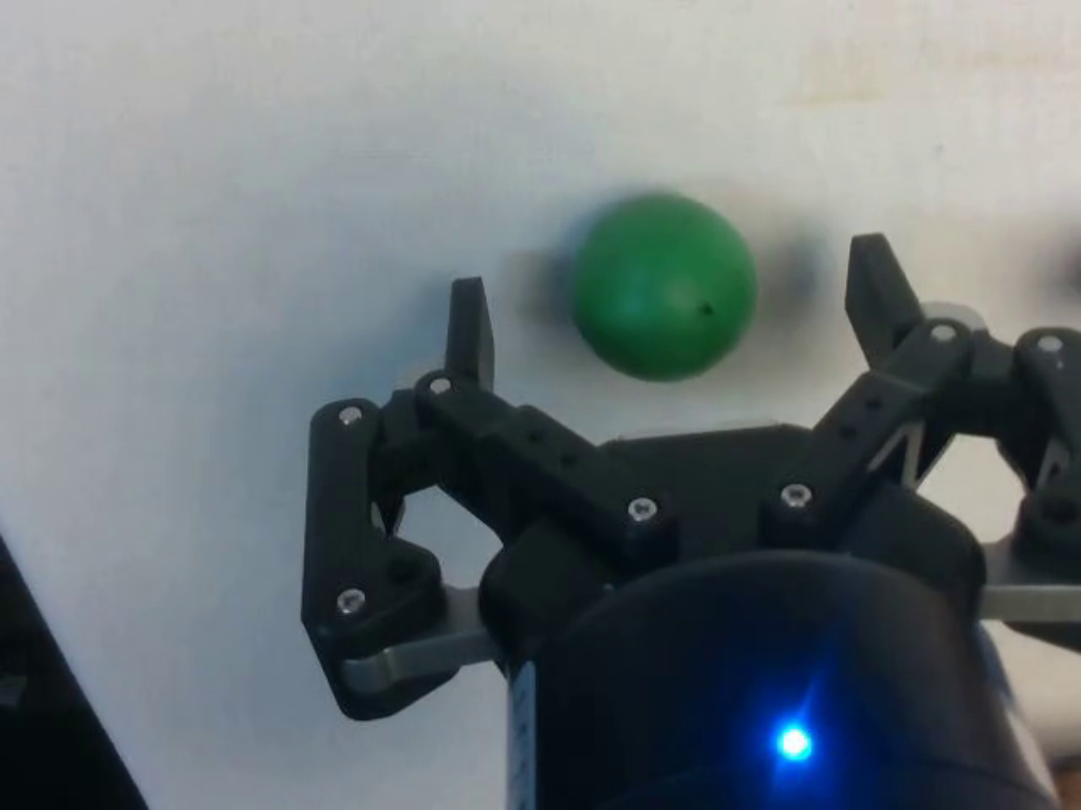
Operator: Could you tell me the width of the ball located at x=661, y=287? Tell me briefly.
Robot: 0.043 m wide.
Operator: Looking at this photo, what's the depth of the ball located at x=661, y=287? Tell me briefly.
Robot: 0.225 m.
